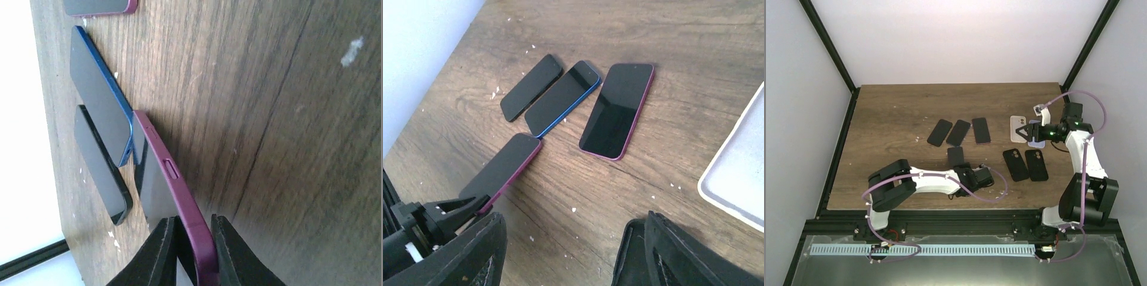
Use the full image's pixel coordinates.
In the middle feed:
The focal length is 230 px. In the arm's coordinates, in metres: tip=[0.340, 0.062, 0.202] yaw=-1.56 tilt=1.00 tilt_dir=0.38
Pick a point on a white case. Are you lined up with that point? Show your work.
White case: pixel (740, 172)
Spot straight below the gripper: (661, 246)
Error right in the picture: about 0.087 m
Error up in the picture: about 0.066 m
Picture right, in the arm's axes = (cos(yaw), sin(yaw)) = (cos(-1.56), sin(-1.56)) = (0.011, -1.000)
Picture up, in the arm's axes = (-sin(yaw), cos(yaw)) = (1.000, 0.011)
Move = error right * picture right + error up * picture up = 0.087 * (0.011, -1.000) + 0.066 * (1.000, 0.011) = (0.067, -0.086) m
Goal = tip + move = (0.340, 0.062) + (0.067, -0.086) = (0.407, -0.024) m
Distance to move = sqrt(0.067^2 + (-0.086)^2) = 0.109 m
Lined up (within 0.02 m)? 0.109 >= 0.02, so no
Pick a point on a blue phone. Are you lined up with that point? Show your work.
Blue phone: pixel (562, 96)
Spot straight below the gripper: (661, 246)
Error right in the picture: about -0.123 m
Error up in the picture: about 0.233 m
Picture right, in the arm's axes = (cos(yaw), sin(yaw)) = (cos(-1.56), sin(-1.56)) = (0.011, -1.000)
Picture up, in the arm's axes = (-sin(yaw), cos(yaw)) = (1.000, 0.011)
Move = error right * picture right + error up * picture up = -0.123 * (0.011, -1.000) + 0.233 * (1.000, 0.011) = (0.232, 0.126) m
Goal = tip + move = (0.340, 0.062) + (0.232, 0.126) = (0.572, 0.188) m
Distance to move = sqrt(0.232^2 + 0.126^2) = 0.264 m
Lined up (within 0.02 m)? 0.264 >= 0.02, so no
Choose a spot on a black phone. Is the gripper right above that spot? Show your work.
Black phone: pixel (530, 87)
Spot straight below the gripper: (661, 246)
Error right in the picture: about -0.196 m
Error up in the picture: about 0.281 m
Picture right, in the arm's axes = (cos(yaw), sin(yaw)) = (cos(-1.56), sin(-1.56)) = (0.011, -1.000)
Picture up, in the arm's axes = (-sin(yaw), cos(yaw)) = (1.000, 0.011)
Move = error right * picture right + error up * picture up = -0.196 * (0.011, -1.000) + 0.281 * (1.000, 0.011) = (0.279, 0.199) m
Goal = tip + move = (0.340, 0.062) + (0.279, 0.199) = (0.619, 0.261) m
Distance to move = sqrt(0.279^2 + 0.199^2) = 0.343 m
Lined up (within 0.02 m)? 0.343 >= 0.02, so no
